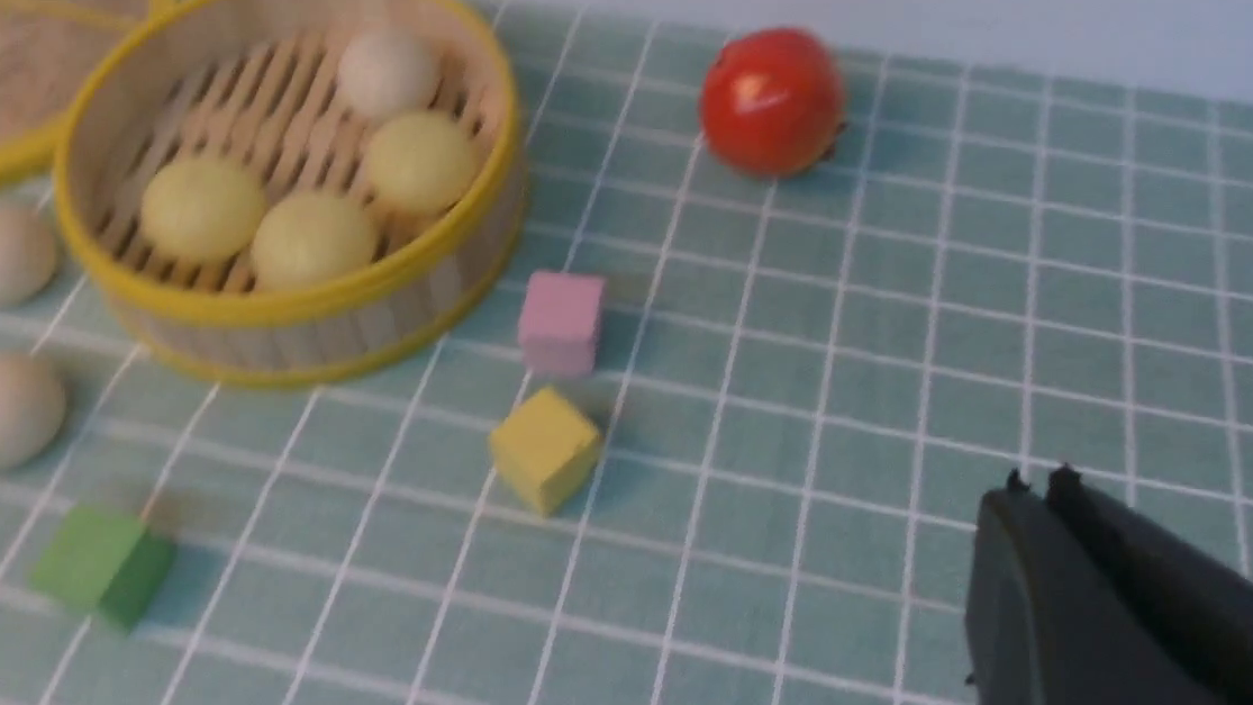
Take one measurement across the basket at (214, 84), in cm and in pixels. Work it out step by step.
Real size ≈ 21.5 cm
Edges: (56, 208), (519, 147)
Apparent size = √((519 − 56)² + (208 − 147)²) = 467 px
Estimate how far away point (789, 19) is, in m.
0.625
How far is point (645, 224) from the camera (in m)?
0.553
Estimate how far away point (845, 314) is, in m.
0.522
